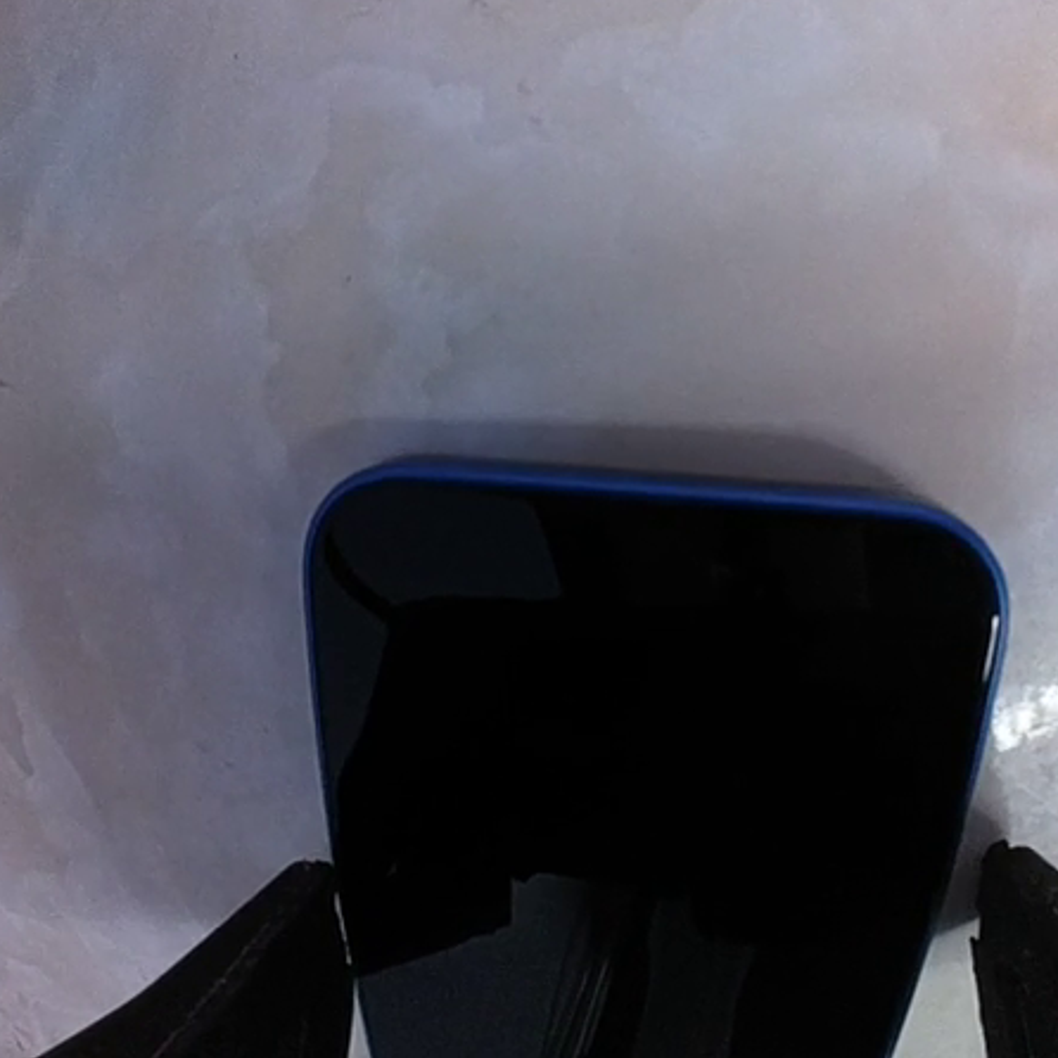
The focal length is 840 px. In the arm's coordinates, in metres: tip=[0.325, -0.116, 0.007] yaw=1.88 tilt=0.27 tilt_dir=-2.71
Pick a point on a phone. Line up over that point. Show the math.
Phone: pixel (655, 727)
Going straight down, the gripper lands at: (660, 907)
Offset right in the image ≈ 0.000 m
Offset up in the image ≈ 0.028 m
Image right, in the arm's axes = (cos(yaw), sin(yaw)) = (cos(1.88), sin(1.88)) = (-0.304, 0.953)
Image up, in the arm's axes = (-sin(yaw), cos(yaw)) = (-0.953, -0.304)
Move = offset right × image right + offset up × image up = 0.000 × (-0.304, 0.953) + 0.028 × (-0.953, -0.304) = (-0.027, -0.009) m
Target = tip + move = (0.325, -0.116) + (-0.027, -0.009) = (0.298, -0.125) m
Distance to move = √((-0.027)² + (-0.009)²) = 0.028 m
Lined up already (within 0.02 m)? 0.028 ≥ 0.02, so no
